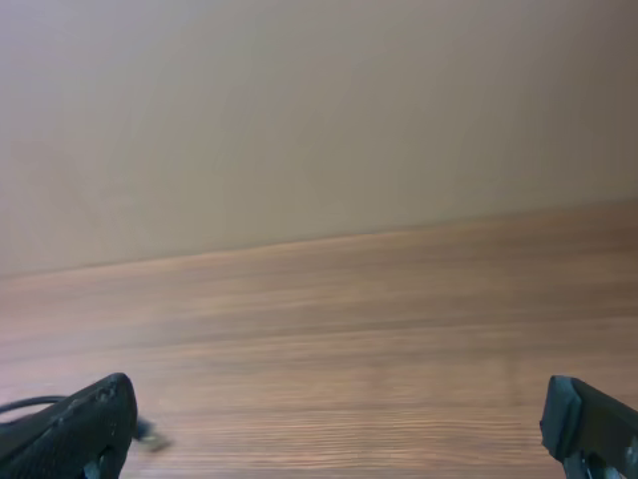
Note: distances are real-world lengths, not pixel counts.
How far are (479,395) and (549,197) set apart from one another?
0.364m

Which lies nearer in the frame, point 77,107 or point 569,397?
point 569,397

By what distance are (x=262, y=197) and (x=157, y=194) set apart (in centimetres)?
16.2

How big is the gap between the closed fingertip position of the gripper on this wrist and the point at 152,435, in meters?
0.326

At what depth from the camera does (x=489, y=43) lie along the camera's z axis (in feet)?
1.647

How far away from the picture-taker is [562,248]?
0.482m

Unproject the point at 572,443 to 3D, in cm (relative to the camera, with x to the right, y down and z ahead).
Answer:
(5.1, 4.1, 8.3)

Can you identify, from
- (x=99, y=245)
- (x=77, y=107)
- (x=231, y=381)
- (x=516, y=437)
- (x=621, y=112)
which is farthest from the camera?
(x=99, y=245)

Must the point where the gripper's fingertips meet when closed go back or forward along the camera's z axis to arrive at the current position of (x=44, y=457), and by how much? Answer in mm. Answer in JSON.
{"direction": "back", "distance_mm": 26}

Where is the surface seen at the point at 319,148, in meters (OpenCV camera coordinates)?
(0.002, -0.125, 0.593)

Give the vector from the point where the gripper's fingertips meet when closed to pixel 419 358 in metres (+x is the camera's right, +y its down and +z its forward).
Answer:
(0.082, 0.070, 0.278)

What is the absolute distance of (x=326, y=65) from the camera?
21.44 inches

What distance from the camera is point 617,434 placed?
0.069 m

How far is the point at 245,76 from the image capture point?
566 mm

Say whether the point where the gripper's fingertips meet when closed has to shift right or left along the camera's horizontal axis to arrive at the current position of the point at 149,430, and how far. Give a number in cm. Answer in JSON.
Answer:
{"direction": "left", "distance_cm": 14.6}

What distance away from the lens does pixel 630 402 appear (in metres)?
0.285

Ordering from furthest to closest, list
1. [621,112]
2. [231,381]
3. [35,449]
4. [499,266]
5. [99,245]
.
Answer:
[99,245] → [621,112] → [499,266] → [231,381] → [35,449]

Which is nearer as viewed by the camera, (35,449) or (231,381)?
(35,449)

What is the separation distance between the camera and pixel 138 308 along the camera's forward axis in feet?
1.860

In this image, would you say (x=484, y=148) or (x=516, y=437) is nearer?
(x=516, y=437)

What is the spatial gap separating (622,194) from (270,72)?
0.498m

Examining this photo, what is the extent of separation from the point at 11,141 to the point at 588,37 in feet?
2.608

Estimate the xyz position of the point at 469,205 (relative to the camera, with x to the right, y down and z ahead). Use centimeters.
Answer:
(21.3, -4.8, 59.5)

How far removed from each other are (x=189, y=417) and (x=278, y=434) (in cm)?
8.7

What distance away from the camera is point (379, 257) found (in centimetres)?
55.5

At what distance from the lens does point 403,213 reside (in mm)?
616

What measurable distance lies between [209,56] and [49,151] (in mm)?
292
